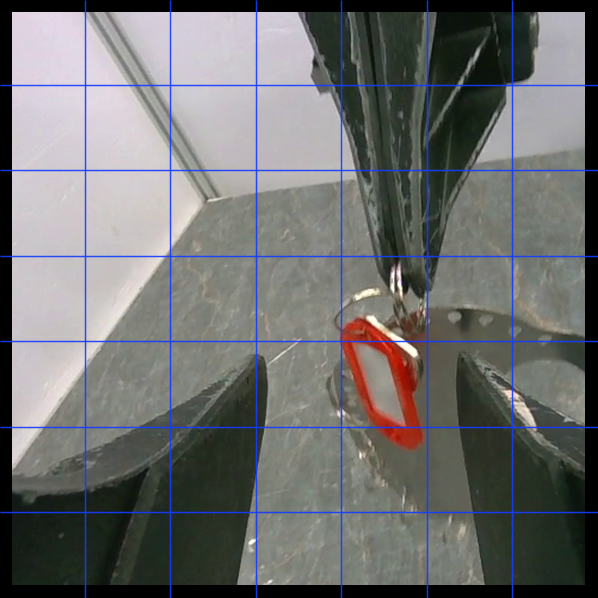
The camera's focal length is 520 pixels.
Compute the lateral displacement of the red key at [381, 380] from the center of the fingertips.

right: 0.006m

